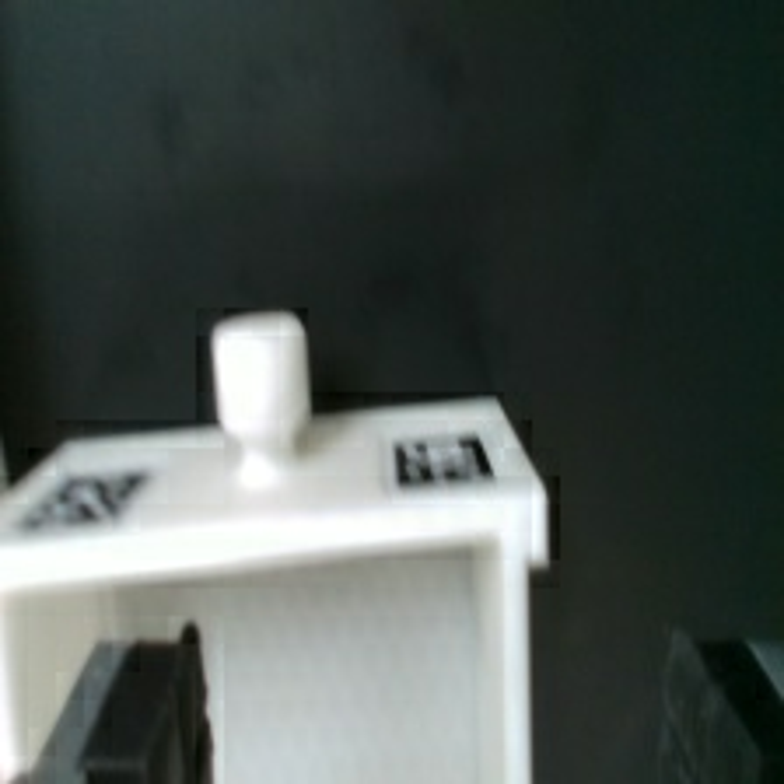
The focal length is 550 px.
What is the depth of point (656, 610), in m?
0.158
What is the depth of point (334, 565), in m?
0.153
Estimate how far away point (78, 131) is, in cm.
13.3
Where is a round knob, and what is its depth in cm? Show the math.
Position in the image: (260, 362)
Edge pixels: (219, 391), (306, 386)
Apparent span = sqrt((306 - 219)^2 + (391 - 386)^2) = 87 px
Real span: about 1.8 cm
Depth = focal length * real span / apparent span = 550 * 1.8 / 87 = 11.4 cm
